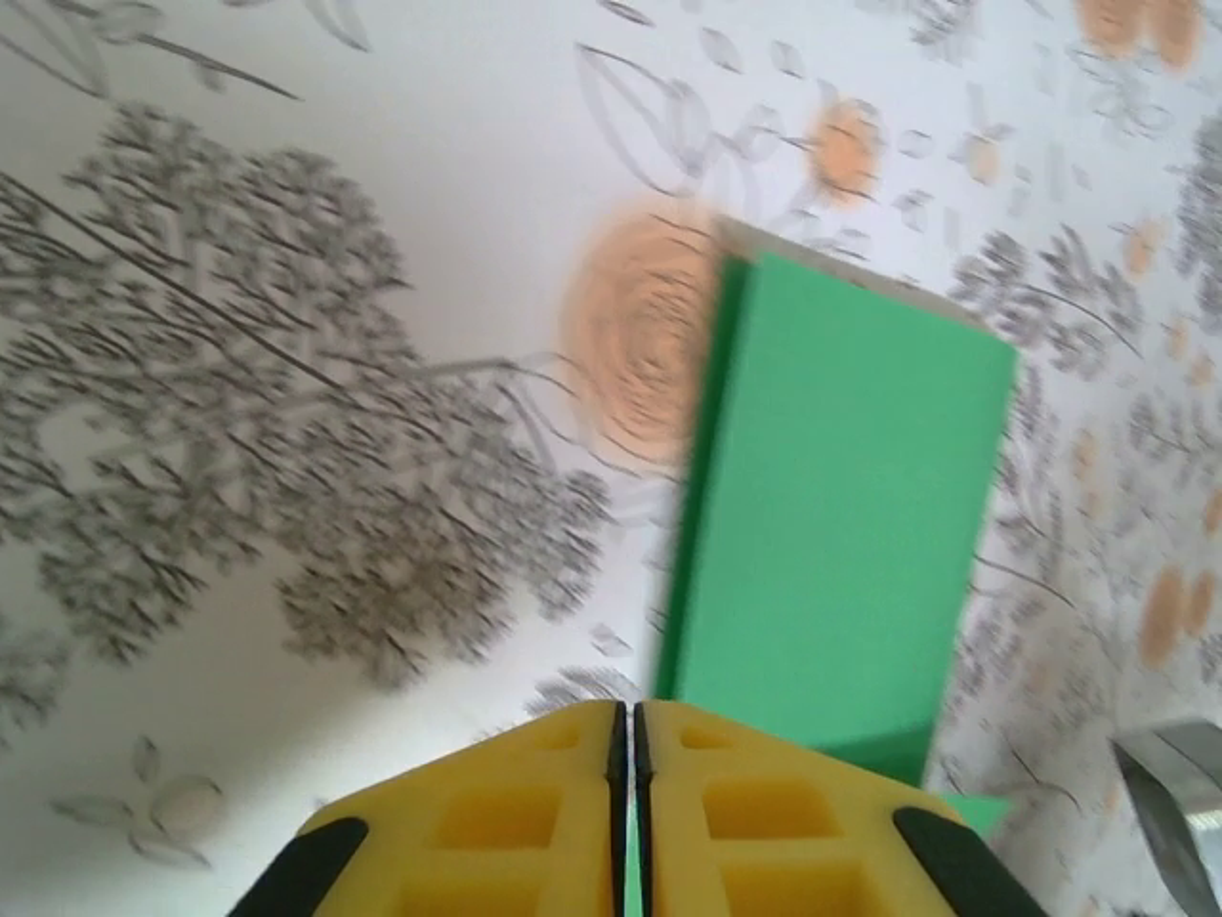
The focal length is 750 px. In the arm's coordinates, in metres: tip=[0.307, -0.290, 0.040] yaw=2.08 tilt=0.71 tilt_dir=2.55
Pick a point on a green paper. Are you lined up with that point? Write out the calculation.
Green paper: pixel (854, 405)
Where the gripper would land if it went straight down: (529, 665)
Error right in the image: about 0.070 m
Error up in the image: about 0.035 m
Image right, in the arm's axes = (cos(yaw), sin(yaw)) = (cos(2.08), sin(2.08)) = (-0.487, 0.873)
Image up, in the arm's axes = (-sin(yaw), cos(yaw)) = (-0.873, -0.487)
Move = error right * image right + error up * image up = 0.070 * (-0.487, 0.873) + 0.035 * (-0.873, -0.487) = (-0.065, 0.044) m
Goal = tip + move = (0.307, -0.290) + (-0.065, 0.044) = (0.242, -0.246) m
Distance to move = sqrt((-0.065)^2 + 0.044^2) = 0.078 m
Lined up (within 0.02 m)? 0.078 >= 0.02, so no
